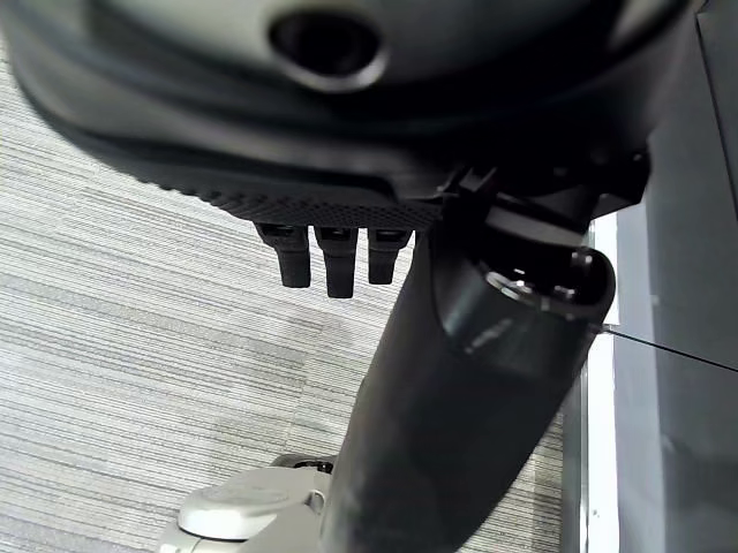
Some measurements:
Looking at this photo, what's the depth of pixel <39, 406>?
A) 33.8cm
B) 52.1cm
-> B
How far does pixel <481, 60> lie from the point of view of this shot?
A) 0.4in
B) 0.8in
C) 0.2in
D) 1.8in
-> D
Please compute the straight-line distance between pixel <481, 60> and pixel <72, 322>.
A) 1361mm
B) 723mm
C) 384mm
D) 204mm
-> B
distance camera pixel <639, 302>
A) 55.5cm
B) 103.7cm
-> A
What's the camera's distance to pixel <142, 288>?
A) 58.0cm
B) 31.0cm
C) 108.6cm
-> A
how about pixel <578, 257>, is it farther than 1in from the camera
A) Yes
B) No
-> A
